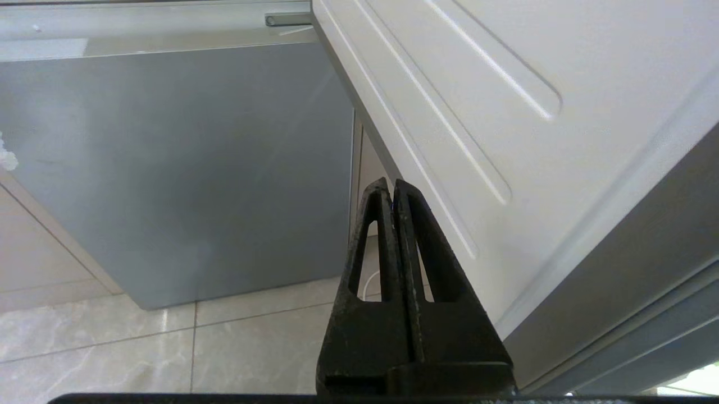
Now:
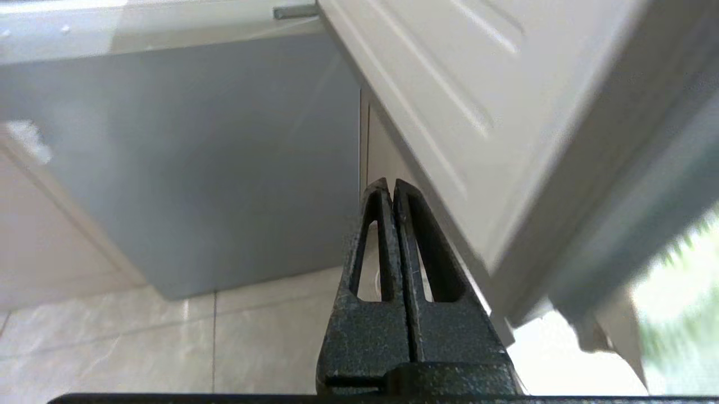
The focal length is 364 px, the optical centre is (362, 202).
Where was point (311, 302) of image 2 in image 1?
[296, 314]
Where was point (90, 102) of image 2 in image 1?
[64, 107]
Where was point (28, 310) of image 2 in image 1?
out of view
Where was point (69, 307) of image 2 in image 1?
[39, 315]
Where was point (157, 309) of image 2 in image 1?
[134, 319]
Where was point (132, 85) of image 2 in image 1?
[111, 91]
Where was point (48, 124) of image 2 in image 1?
[17, 129]
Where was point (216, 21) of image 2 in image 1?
[205, 27]
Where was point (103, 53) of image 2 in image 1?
[79, 56]
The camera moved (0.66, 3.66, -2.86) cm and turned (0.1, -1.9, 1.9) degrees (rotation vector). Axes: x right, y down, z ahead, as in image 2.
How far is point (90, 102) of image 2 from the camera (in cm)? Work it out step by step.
Same point in image 1: (64, 107)
Lens distortion: small
Corrected for the turn = (64, 107) rotated by (-0.1, 1.9, -1.9) degrees = (81, 120)
Shift in y = 120 - 102 = 18 px
Pixels from centre = 120 - 202 = -82 px
Depth = (focal length * move down - pixels from centre * move ahead) / shift = (364 * 3.66 - (-82) * (-2.86)) / 18 = (1332.24 - 234.52) / 18 = 1097.72 / 18 = 61.0 cm
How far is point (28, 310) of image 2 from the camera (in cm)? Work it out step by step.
Same point in image 1: out of view, so can't triangulate
Estimated depth ~ 109.0 cm
